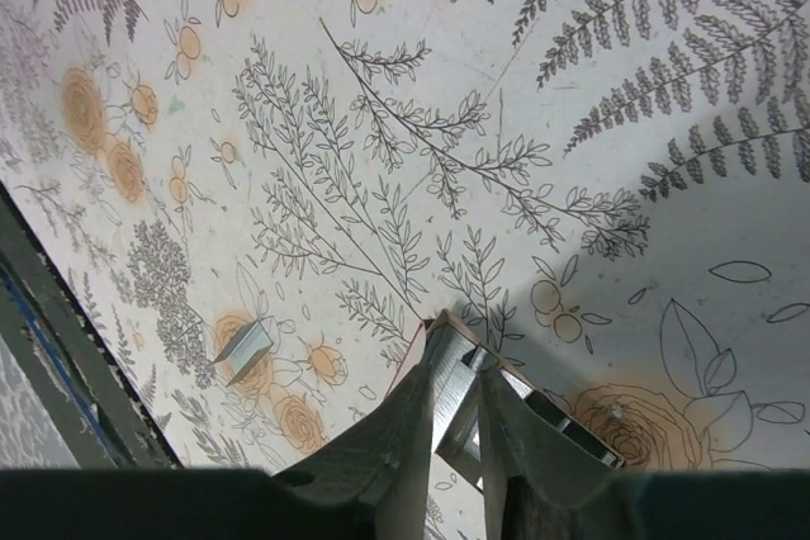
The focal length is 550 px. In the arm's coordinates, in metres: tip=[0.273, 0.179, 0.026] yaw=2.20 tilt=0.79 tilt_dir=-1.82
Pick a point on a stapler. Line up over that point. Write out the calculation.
Stapler: at (463, 412)
Going straight down, the gripper lands at: (494, 352)
Error right in the image ≈ -0.007 m
Error up in the image ≈ -0.018 m
Image right, in the arm's axes = (cos(yaw), sin(yaw)) = (cos(2.20), sin(2.20)) = (-0.589, 0.808)
Image up, in the arm's axes = (-sin(yaw), cos(yaw)) = (-0.808, -0.589)
Move = error right * image right + error up * image up = -0.007 * (-0.589, 0.808) + (-0.018) * (-0.808, -0.589) = (0.019, 0.005) m
Goal = tip + move = (0.273, 0.179) + (0.019, 0.005) = (0.292, 0.184) m
Length of the move = sqrt(0.019^2 + 0.005^2) = 0.01965 m
Lined up already (within 0.02 m)? 0.01965 < 0.02, so yes
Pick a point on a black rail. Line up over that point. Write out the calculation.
Black rail: at (29, 317)
Going straight down, the gripper lands at: (494, 352)
Error right in the image ≈ -0.361 m
Error up in the image ≈ -0.048 m (measured parallel to the ground, though from here the point appears above the landing spot)
Image right, in the arm's axes = (cos(yaw), sin(yaw)) = (cos(2.20), sin(2.20)) = (-0.589, 0.808)
Image up, in the arm's axes = (-sin(yaw), cos(yaw)) = (-0.808, -0.589)
Move = error right * image right + error up * image up = -0.361 * (-0.589, 0.808) + (-0.048) * (-0.808, -0.589) = (0.251, -0.263) m
Goal = tip + move = (0.273, 0.179) + (0.251, -0.263) = (0.524, -0.084) m
Length of the move = sqrt(0.251^2 + (-0.263)^2) = 0.364 m
Lined up already (within 0.02 m)? 0.364 >= 0.02, so no
